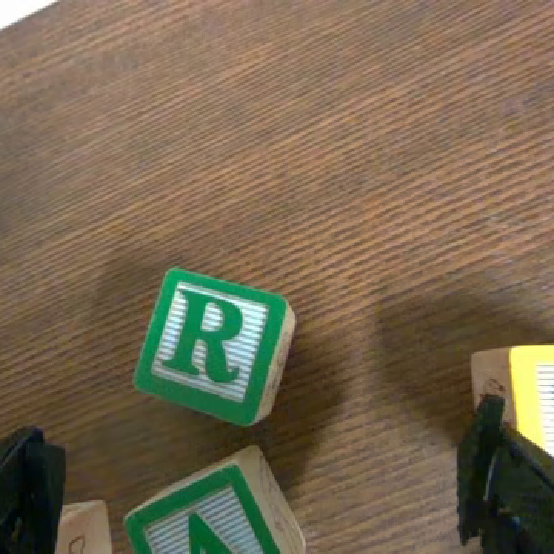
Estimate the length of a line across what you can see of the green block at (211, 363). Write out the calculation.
Physical size ≈ 3.1 cm
Edges: (198, 409), (234, 283)
Size in the image = √((234 − 198)² + (409 − 283)²) = 131 px
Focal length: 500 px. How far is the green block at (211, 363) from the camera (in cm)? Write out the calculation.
Distance = focal length × physical size ÷ size in the image = 500 × 3.1 ÷ 131 = 11.8 cm
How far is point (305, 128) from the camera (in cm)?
15.5
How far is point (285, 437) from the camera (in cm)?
13.8
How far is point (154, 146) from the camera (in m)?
0.163
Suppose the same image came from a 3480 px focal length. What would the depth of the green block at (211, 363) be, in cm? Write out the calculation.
Distance = focal length × physical size ÷ size in the image = 3480 × 3.1 ÷ 131 = 82.4 cm
